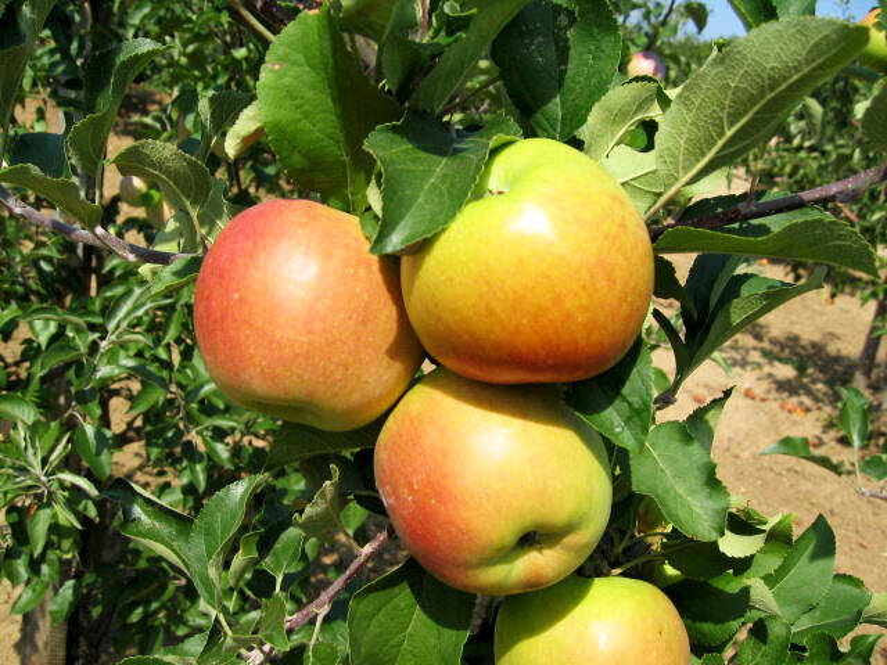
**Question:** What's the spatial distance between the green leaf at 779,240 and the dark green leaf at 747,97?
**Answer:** 4.5 centimeters.

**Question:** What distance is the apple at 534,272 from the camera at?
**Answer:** 31.0 centimeters.

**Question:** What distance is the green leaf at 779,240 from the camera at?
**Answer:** 32.2 centimeters.

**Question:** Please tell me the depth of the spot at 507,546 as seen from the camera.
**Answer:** 34.8 centimeters.

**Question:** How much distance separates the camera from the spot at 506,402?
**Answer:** 35.0 centimeters.

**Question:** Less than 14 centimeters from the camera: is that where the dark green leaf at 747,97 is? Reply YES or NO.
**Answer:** NO.

